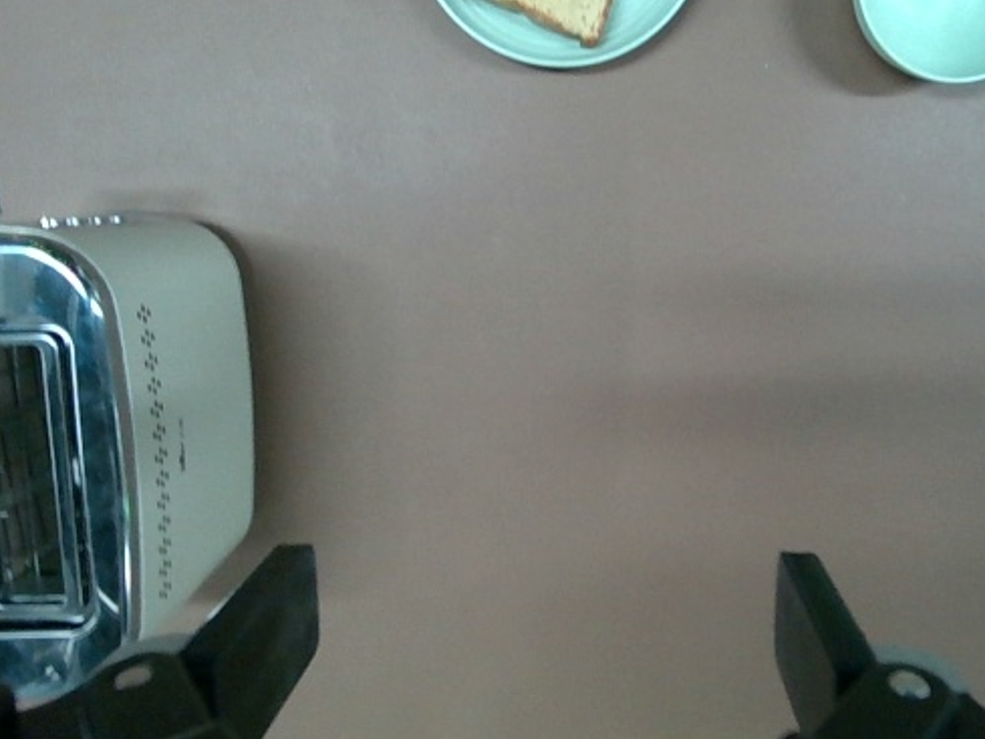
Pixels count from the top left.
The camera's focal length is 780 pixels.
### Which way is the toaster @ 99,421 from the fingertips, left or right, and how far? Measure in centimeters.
23.9cm to the left.

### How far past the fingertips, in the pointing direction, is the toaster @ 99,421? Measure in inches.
8.7in.

